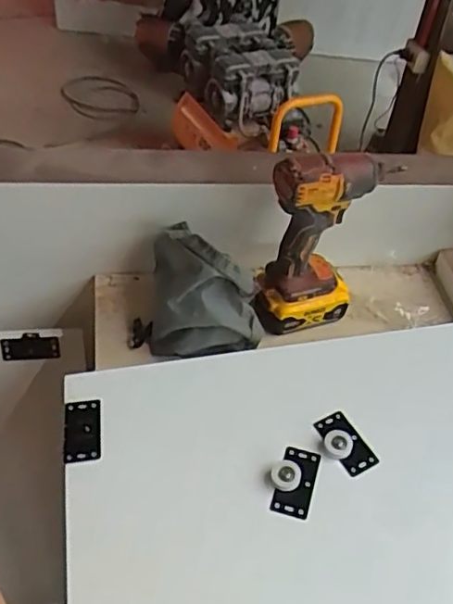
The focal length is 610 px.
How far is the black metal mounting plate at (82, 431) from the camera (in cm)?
64.7
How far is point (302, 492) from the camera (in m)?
0.619
